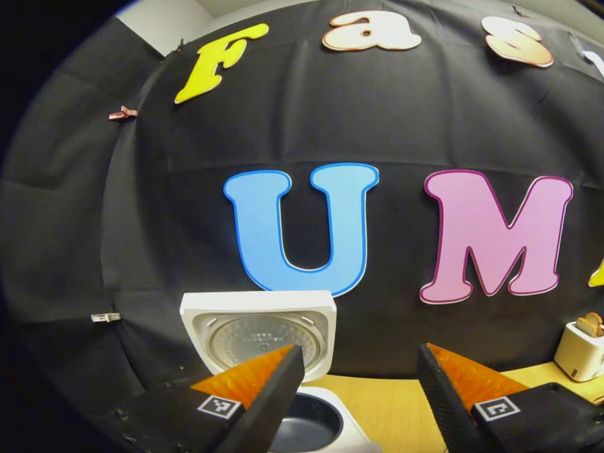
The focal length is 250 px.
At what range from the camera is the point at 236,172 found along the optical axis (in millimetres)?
538

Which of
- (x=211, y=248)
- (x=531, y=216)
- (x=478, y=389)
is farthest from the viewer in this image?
(x=211, y=248)

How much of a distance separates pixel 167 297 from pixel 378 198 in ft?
2.301

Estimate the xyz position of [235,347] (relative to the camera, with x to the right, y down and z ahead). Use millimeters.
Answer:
(-127, 227, 369)

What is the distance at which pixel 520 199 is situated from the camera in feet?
1.116

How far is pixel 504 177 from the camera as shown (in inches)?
13.78

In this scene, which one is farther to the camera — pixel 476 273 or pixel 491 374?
pixel 476 273

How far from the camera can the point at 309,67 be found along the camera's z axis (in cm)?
47.6

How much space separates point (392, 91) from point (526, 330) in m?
0.723

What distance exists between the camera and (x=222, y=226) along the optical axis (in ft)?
1.855

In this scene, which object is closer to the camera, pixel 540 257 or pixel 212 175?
pixel 540 257

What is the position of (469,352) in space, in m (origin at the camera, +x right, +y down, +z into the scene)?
(0.391, 0.361, 0.431)

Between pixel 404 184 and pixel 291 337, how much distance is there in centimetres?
37.0

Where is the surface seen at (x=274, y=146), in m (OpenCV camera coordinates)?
(-0.067, -0.191, 0.506)

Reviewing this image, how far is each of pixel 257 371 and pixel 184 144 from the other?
0.657 metres

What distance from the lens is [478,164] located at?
369 mm

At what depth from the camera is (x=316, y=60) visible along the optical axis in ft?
1.542

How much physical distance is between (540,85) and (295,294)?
2.401ft

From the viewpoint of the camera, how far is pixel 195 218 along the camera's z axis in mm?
594

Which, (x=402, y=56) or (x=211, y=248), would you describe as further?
(x=211, y=248)

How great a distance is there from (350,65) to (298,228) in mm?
433

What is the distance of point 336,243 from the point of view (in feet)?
1.583

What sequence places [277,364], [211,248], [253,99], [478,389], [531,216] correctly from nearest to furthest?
[478,389]
[277,364]
[531,216]
[253,99]
[211,248]
